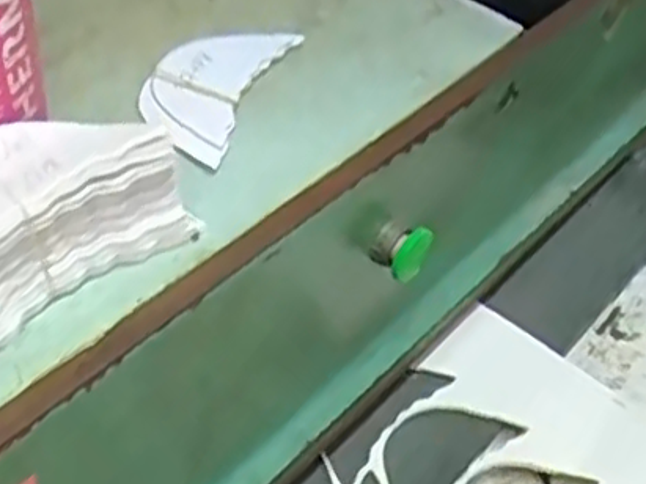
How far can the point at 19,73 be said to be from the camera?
458 mm

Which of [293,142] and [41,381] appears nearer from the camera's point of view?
[41,381]

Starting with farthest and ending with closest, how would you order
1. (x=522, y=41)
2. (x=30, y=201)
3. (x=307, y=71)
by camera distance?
(x=522, y=41) → (x=307, y=71) → (x=30, y=201)

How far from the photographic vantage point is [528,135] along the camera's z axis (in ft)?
2.770

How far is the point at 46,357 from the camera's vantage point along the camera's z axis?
42.8cm

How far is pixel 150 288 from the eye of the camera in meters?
0.469

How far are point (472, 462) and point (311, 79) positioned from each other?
31.8 cm

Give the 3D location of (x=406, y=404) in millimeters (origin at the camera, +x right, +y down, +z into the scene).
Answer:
(68, 133, 756)

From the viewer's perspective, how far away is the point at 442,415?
737 millimetres

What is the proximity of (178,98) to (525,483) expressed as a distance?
403 millimetres

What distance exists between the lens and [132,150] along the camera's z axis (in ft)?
1.416

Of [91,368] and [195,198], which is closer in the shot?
[91,368]

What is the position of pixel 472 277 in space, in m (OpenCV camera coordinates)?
(0.126, 0.030, 0.785)

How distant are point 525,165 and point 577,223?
5.94 inches

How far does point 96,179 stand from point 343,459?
1.259 feet

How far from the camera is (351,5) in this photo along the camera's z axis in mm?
702

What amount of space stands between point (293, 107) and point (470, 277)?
0.887ft

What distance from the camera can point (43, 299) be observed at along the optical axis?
1.457ft

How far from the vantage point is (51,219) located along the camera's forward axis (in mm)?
416

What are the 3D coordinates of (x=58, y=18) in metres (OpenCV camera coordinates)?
(-0.193, -0.164, 0.668)

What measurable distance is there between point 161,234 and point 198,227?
0.030 metres

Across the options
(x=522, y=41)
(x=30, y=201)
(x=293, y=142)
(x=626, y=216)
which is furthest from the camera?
(x=626, y=216)

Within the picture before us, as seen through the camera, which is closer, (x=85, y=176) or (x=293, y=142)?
(x=85, y=176)
